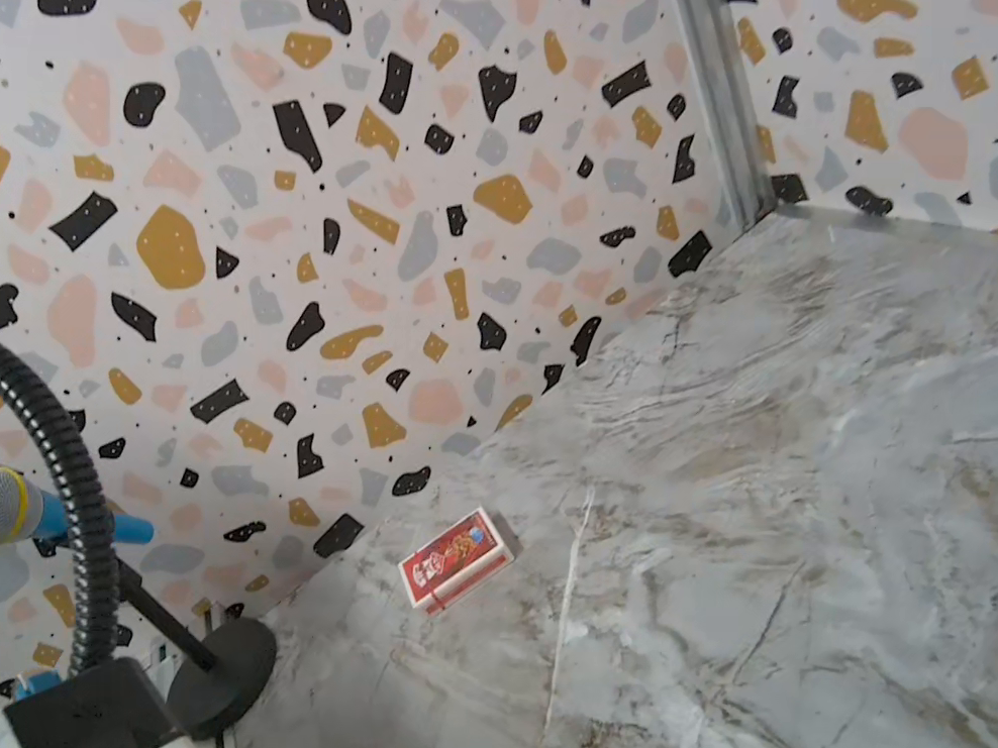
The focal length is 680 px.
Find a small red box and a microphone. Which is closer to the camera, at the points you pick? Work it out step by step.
Small red box: pixel (459, 559), depth ≈ 56.2 cm
Microphone: pixel (4, 507), depth ≈ 46.8 cm
Comparison: 46.8 < 56.2
Answer: microphone
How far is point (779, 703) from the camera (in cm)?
37.5
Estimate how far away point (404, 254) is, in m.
0.674
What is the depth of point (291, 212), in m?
0.627
